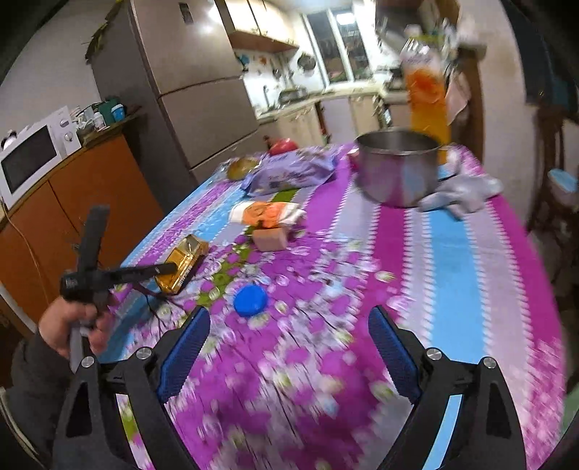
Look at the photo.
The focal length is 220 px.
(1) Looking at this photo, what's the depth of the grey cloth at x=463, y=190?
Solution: 22.7 cm
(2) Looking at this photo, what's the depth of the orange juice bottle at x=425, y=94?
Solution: 28.1 cm
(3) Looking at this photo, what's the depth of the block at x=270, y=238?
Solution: 28.7 cm
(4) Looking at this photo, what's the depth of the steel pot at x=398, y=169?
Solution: 25.9 cm
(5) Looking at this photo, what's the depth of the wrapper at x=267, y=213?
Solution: 28.8 cm
